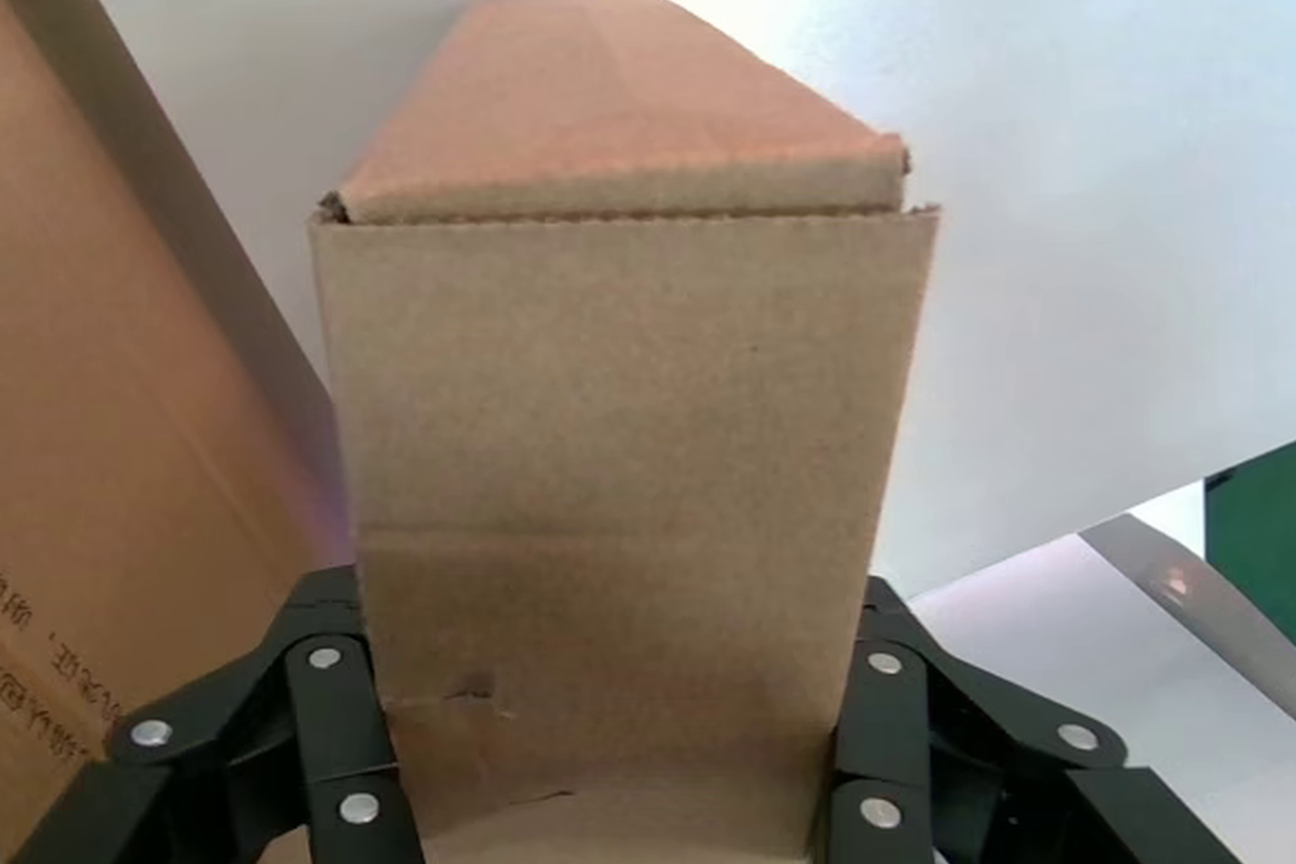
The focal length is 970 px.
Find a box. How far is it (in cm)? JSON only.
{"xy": [621, 244], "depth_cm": 8.1}
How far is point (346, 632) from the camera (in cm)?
13.2
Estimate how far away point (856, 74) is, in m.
0.281
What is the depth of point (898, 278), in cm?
8.2
